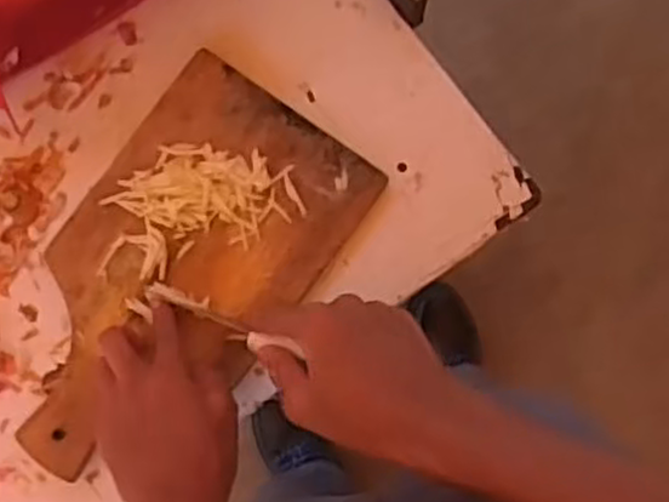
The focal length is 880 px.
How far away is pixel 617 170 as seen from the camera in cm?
135.7

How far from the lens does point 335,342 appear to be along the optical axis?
0.50 metres

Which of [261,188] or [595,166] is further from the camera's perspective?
[595,166]

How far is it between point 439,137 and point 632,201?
2.734 feet

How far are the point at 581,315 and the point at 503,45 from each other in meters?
0.43

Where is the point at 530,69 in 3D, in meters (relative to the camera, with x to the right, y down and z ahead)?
(0.294, -0.275, 1.345)

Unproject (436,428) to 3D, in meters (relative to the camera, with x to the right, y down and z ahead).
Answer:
(0.050, 0.089, 0.447)

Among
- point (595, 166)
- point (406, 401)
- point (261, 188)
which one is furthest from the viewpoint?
point (595, 166)

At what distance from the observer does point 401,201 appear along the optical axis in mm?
618

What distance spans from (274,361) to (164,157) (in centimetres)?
17.4

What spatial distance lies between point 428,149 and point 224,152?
143 millimetres

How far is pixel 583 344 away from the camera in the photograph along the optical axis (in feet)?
4.52

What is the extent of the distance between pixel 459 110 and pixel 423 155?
4.1 centimetres

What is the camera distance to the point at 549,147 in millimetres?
1337

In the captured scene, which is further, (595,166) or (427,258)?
(595,166)

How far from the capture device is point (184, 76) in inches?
24.30

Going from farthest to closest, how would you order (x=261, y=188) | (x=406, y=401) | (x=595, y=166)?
(x=595, y=166)
(x=261, y=188)
(x=406, y=401)

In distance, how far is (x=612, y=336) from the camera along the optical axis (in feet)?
4.54

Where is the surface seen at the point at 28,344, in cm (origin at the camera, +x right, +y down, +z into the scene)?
(-22.0, 6.7, 61.8)

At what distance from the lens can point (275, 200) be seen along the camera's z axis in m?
0.60

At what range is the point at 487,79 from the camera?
136.0 cm

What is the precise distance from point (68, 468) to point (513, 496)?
0.32 meters
